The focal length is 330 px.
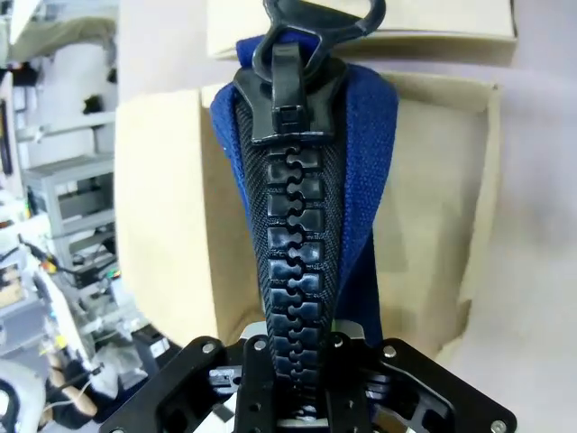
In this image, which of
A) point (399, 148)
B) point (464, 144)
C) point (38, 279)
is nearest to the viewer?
point (464, 144)

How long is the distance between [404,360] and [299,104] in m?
0.081

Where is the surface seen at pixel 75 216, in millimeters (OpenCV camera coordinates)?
(-1474, -45, 1946)

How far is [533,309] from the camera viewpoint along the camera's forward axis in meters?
0.192

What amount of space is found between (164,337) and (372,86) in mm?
1903

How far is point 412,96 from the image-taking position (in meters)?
0.197

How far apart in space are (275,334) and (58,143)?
11.646 feet

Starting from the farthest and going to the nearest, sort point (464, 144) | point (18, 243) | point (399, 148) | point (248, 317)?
1. point (18, 243)
2. point (248, 317)
3. point (399, 148)
4. point (464, 144)

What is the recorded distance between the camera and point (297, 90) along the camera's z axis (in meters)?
0.074

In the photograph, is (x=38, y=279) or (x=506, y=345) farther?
(x=38, y=279)

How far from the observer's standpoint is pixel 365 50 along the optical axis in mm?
213

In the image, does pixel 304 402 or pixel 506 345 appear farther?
pixel 506 345

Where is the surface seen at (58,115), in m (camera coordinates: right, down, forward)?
(-2.511, -1.162, 2.835)

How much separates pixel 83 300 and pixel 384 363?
7.061 feet

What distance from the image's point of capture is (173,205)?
0.253 meters

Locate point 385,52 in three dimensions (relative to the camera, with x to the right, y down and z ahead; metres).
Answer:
(0.069, -0.121, 0.206)

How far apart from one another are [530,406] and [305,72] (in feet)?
1.048

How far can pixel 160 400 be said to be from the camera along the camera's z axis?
0.285 feet

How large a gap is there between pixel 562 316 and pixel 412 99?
197 mm

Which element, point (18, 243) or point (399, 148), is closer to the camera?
point (399, 148)

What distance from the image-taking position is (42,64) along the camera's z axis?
116.09 inches

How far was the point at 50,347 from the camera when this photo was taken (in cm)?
161.7

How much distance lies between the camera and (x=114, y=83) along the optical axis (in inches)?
79.91
